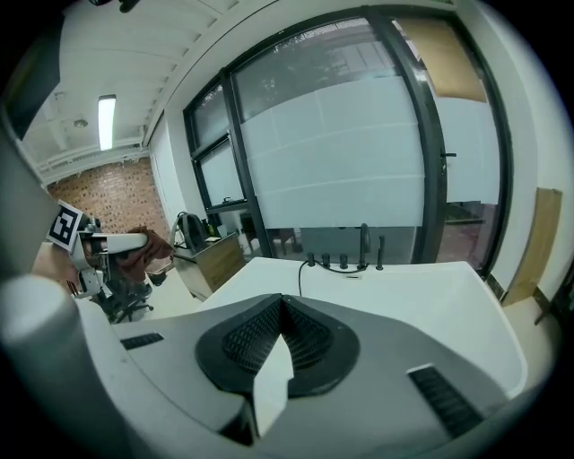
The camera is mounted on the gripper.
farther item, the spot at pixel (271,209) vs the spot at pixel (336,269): the spot at pixel (271,209)
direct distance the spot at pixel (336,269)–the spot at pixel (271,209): 0.897 m
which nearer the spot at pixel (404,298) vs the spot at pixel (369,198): the spot at pixel (404,298)
